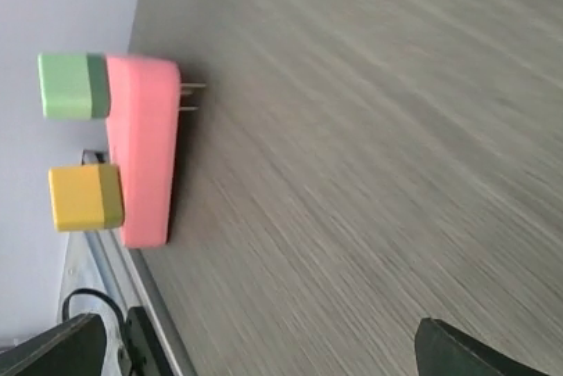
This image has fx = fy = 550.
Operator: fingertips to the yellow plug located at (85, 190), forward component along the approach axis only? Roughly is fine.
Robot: About 0.19 m, forward only.
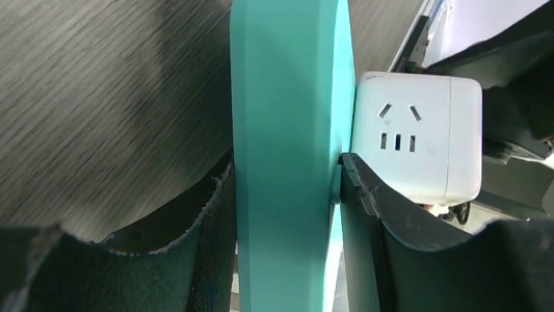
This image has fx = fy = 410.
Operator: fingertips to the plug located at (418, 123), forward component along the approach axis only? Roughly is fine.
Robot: About 0.03 m, forward only.
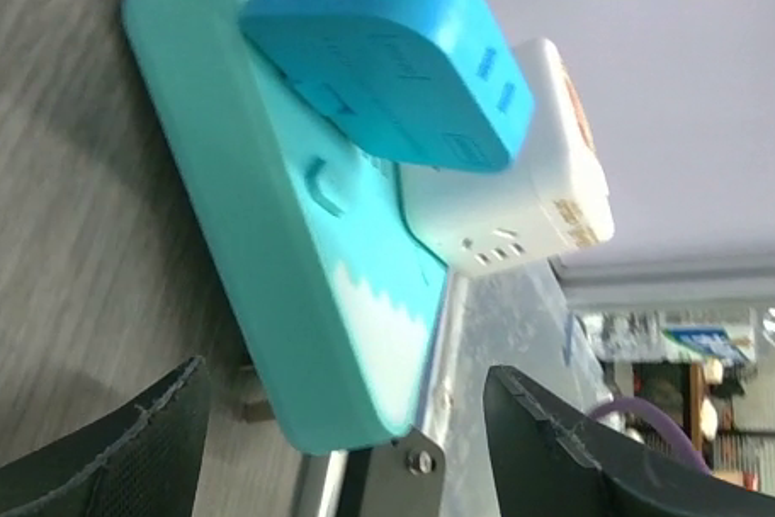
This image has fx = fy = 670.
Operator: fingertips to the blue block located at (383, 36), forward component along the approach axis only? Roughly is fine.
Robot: About 0.04 m, forward only.
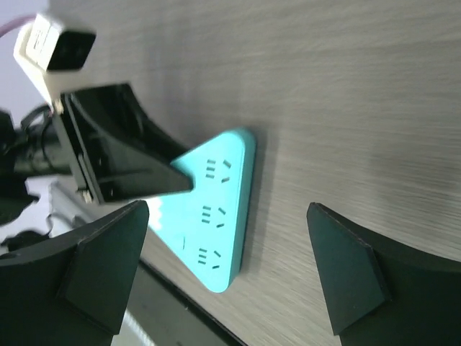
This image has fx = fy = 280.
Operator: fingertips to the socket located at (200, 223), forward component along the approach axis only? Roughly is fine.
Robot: About 0.05 m, forward only.
